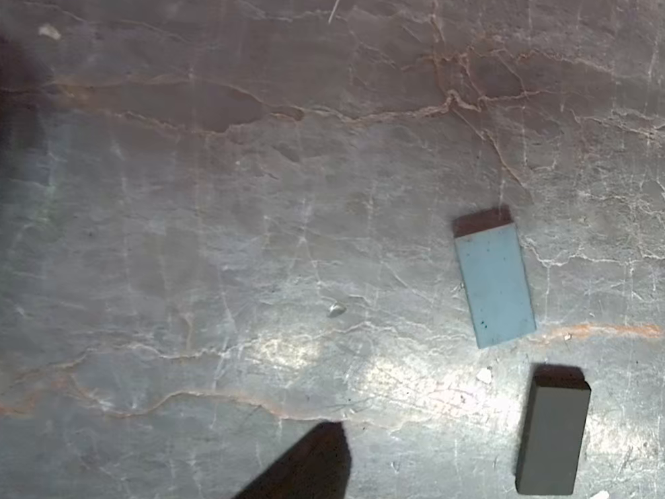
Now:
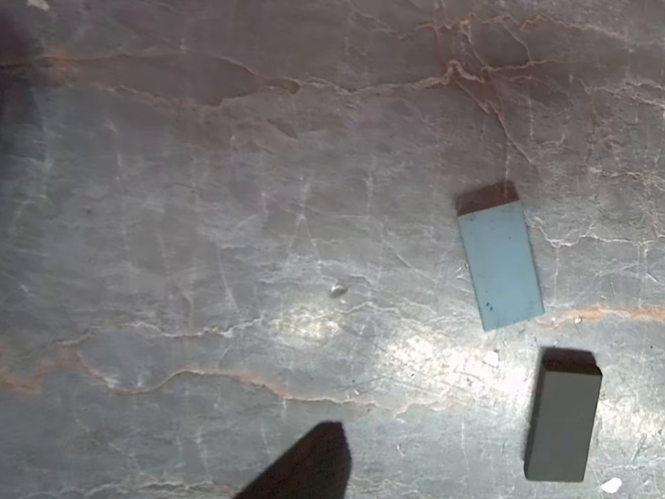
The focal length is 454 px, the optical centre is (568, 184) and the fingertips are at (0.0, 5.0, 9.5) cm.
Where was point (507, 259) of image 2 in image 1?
[502, 279]
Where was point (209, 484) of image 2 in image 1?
out of view
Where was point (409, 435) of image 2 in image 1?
[403, 453]
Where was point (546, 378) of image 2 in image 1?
[538, 393]
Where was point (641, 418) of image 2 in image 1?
[627, 431]
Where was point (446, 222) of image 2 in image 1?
[443, 243]
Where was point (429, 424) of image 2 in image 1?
[423, 441]
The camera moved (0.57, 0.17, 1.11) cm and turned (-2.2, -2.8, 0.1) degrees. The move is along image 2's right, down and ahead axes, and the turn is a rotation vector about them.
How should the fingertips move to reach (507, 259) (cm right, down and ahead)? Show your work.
In image 1: (502, 279)
Lens distortion: small
Corrected for the turn = (502, 279) rotated by (2.2, 2.8, -0.1) degrees = (525, 261)
Parallax in x = 525 − 507 = 18 px
Pixels from centre = 525 − 568 = -43 px
Depth = (focal length × move right − pixels from centre × move ahead) / parallax = (454 × 0.57 − (-43) × 1.11) / 18 = (258.78 − (-47.73)) / 18 = 306.51 / 18 = 17.0 cm
Right of the camera ≈ -2.3 cm
Down from the camera ≈ 2.6 cm
Offset = (right, down, depth) − fingertips = (-2.3, 2.6, 17.0) − (0.0, 5.0, 9.5) = (-2.3, -2.4, 7.5) cm
Between the fingers? no
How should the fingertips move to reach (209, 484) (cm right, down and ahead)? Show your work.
In image 1: out of view, so can't triangulate
Estimated depth ≈ 16.9 cm
Right of the camera ≈ -13.4 cm
Down from the camera ≈ 10.5 cm
Offset = (right, down, depth) − fingertips = (-13.4, 10.5, 16.9) − (0.0, 5.0, 9.5) = (-13.4, 5.5, 7.4) cm
Between the fingers? no
